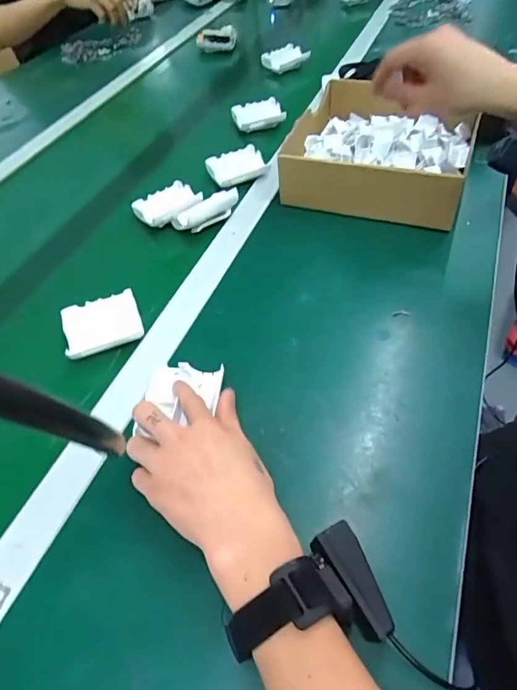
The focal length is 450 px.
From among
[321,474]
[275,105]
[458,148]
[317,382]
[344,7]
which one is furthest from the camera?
[344,7]

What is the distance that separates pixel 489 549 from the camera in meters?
0.398

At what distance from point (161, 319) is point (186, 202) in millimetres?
180

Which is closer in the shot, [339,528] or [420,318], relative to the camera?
[339,528]

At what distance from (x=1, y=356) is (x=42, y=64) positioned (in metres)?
0.826

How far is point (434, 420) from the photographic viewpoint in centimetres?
41.2

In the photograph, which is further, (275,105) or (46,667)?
(275,105)

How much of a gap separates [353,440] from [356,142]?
1.477ft

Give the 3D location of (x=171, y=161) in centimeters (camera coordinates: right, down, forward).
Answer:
(-14.5, -30.4, 75.4)

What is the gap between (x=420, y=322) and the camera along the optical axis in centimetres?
47.4

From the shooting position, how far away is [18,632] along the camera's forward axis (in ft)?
1.046

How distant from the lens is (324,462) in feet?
1.292

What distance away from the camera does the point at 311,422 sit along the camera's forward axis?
41.2 cm

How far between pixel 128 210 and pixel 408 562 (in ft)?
1.749

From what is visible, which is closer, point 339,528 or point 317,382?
point 339,528

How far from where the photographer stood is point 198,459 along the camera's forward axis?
0.325m

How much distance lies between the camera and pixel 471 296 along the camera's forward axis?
0.483 m

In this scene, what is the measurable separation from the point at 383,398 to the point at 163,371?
0.695ft

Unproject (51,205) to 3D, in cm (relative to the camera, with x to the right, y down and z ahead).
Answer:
(-35.4, -23.7, 77.2)

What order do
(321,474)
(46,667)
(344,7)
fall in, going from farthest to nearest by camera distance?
(344,7)
(321,474)
(46,667)

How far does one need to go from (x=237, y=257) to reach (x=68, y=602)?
388 millimetres

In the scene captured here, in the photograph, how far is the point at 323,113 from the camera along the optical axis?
664mm

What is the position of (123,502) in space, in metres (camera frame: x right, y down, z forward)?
(-0.111, 0.130, 0.374)
